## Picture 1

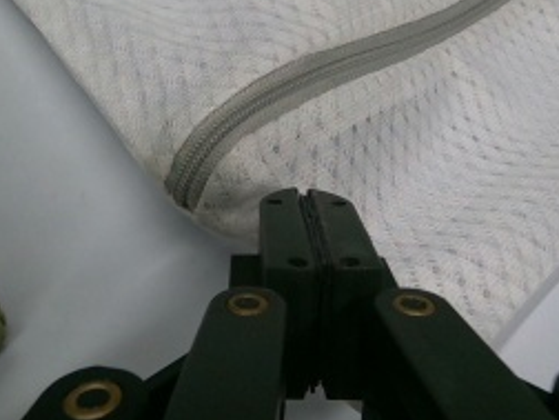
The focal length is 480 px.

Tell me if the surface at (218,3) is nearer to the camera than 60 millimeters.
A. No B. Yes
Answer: A. No
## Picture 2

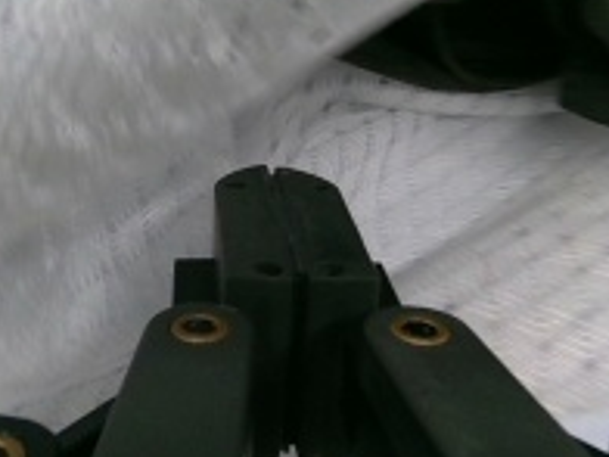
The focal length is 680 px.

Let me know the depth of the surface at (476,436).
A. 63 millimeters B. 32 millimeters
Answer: A. 63 millimeters
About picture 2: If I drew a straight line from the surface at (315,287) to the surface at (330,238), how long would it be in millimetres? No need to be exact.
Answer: 12 millimeters.
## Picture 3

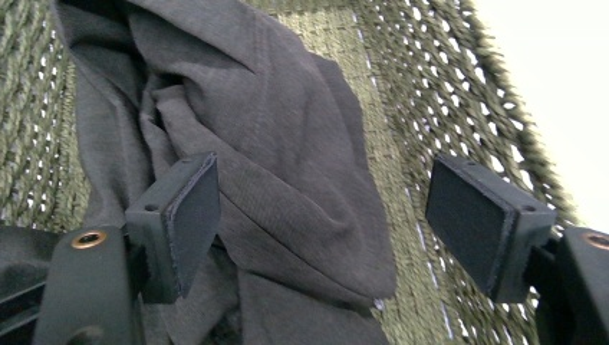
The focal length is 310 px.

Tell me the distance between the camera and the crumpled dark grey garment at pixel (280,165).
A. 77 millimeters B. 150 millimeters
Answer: B. 150 millimeters
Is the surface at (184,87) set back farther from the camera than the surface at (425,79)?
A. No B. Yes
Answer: A. No
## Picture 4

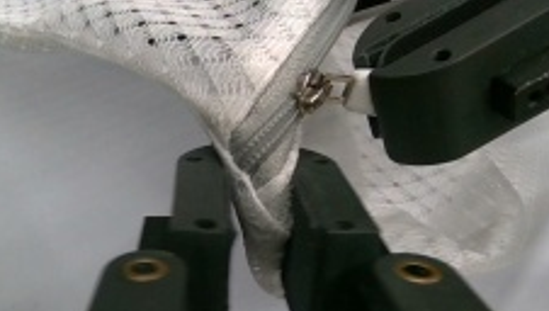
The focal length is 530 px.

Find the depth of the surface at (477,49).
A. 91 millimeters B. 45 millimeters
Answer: A. 91 millimeters
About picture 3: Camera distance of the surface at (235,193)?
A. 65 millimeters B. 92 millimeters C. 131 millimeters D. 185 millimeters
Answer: C. 131 millimeters
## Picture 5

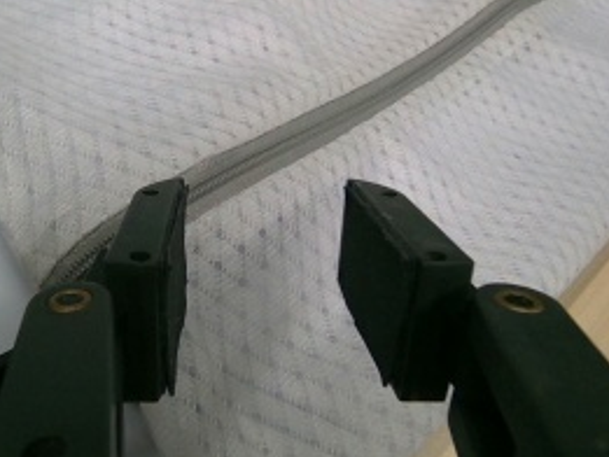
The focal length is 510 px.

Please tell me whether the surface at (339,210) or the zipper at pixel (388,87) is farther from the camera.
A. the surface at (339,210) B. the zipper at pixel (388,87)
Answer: B. the zipper at pixel (388,87)
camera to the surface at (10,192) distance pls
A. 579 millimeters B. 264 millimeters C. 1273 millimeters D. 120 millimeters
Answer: D. 120 millimeters
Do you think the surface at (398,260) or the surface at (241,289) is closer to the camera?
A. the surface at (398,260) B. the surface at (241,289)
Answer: A. the surface at (398,260)
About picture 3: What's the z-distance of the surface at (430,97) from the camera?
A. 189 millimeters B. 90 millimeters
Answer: A. 189 millimeters
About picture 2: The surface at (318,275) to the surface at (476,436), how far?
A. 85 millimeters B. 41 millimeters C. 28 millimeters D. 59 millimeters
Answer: C. 28 millimeters
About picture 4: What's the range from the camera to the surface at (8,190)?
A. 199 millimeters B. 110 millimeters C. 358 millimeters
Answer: A. 199 millimeters
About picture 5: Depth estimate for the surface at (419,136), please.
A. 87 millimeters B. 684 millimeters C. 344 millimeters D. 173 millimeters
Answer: D. 173 millimeters
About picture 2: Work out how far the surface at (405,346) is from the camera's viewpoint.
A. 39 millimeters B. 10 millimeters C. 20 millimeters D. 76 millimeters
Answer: D. 76 millimeters
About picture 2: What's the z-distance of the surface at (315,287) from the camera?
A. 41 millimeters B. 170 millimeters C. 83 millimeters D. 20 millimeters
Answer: C. 83 millimeters
